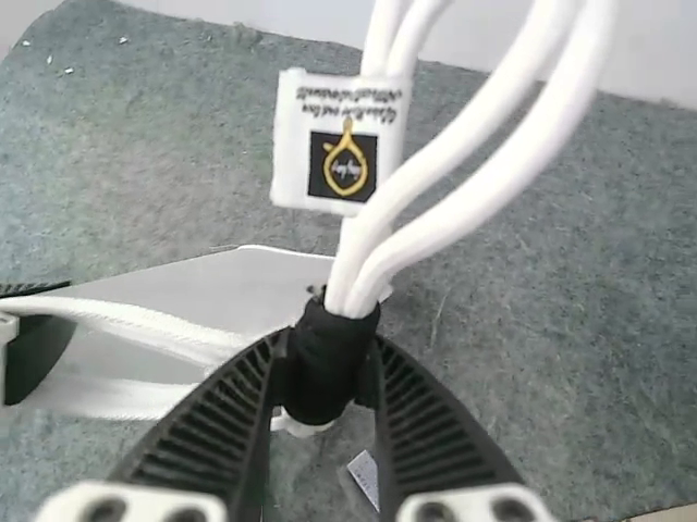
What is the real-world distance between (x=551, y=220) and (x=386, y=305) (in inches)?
5.65

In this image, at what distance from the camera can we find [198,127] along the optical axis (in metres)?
0.513

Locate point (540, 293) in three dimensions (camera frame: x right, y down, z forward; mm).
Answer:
(128, 22, 348)

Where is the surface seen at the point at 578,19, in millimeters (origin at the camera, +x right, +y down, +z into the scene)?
(36, -39, 80)

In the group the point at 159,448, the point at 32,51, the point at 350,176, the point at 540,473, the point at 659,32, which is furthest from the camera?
the point at 32,51

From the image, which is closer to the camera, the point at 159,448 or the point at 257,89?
the point at 159,448

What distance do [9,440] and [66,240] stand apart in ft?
0.599

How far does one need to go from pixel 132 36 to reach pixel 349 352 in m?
0.639

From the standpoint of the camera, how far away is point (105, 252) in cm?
44.8

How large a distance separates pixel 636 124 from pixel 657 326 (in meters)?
0.184

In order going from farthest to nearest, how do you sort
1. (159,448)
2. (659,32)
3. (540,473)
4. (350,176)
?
(659,32), (540,473), (350,176), (159,448)

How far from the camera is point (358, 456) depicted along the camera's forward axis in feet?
1.029

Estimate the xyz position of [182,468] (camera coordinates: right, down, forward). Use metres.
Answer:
(-0.030, 0.035, 0.083)

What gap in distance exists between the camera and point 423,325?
1.154 feet

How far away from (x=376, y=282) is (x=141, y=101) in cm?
54.0

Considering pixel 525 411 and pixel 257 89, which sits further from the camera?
pixel 257 89

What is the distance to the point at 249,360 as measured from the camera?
11.6 cm

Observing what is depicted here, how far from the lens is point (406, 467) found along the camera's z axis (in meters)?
0.087

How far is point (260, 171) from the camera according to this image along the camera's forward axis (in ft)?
1.521

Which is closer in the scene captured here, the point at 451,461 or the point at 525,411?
the point at 451,461

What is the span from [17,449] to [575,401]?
398mm

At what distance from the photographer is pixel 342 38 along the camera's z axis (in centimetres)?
48.9

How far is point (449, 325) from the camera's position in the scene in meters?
0.349
